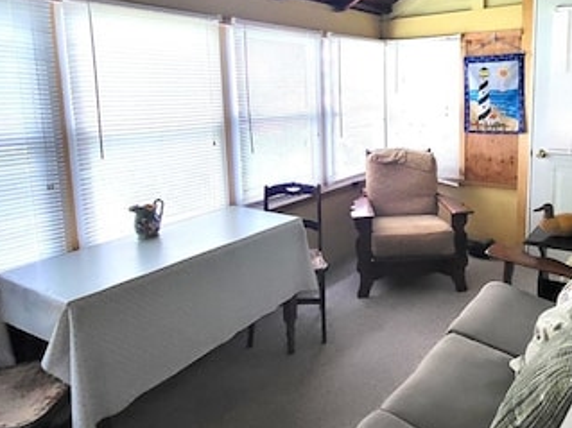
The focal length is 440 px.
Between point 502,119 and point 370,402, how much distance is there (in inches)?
98.0

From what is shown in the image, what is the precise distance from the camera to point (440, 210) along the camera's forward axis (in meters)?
3.37

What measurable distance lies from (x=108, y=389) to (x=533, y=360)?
150 centimetres

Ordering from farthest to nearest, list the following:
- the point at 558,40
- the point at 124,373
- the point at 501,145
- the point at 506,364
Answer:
the point at 501,145 > the point at 558,40 > the point at 124,373 > the point at 506,364

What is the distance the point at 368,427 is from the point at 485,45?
10.4 feet

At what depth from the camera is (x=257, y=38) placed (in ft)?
10.1

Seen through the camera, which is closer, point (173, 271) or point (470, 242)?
point (173, 271)

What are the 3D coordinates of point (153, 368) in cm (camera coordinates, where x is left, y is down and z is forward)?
(47, 58, 204)

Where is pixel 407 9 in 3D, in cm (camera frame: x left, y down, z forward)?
(-116, -196, 382)

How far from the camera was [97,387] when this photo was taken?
6.20 ft

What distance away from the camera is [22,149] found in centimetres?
230

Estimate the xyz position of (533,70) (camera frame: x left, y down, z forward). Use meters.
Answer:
(-1.99, -1.15, 3.06)

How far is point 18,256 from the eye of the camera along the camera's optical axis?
237cm

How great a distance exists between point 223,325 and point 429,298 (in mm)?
1490

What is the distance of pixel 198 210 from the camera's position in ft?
9.77

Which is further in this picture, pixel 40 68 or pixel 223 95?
pixel 223 95

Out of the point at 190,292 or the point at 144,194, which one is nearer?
the point at 190,292

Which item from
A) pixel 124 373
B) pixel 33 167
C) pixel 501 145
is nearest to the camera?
pixel 124 373

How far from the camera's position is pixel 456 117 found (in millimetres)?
3700

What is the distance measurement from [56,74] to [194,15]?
827 millimetres

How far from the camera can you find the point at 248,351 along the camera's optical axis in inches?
107

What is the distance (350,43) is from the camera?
3755 millimetres

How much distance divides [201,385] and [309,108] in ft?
6.85
